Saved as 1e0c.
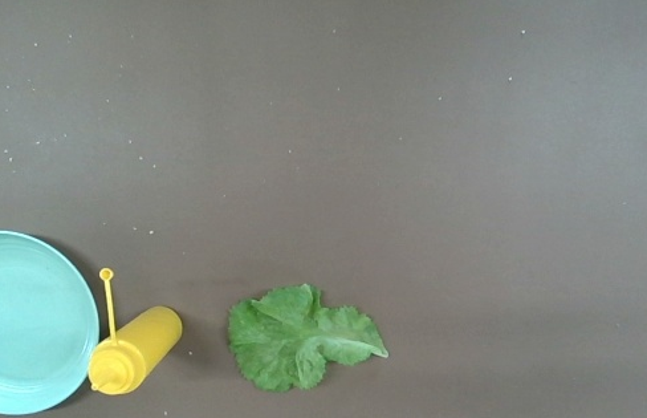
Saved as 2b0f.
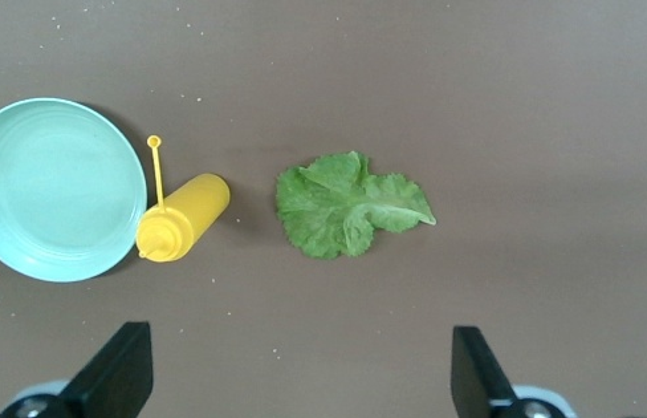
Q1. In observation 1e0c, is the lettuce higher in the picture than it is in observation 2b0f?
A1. no

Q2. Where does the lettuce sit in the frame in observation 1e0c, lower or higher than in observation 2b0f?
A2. lower

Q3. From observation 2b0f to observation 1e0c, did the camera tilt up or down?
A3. up

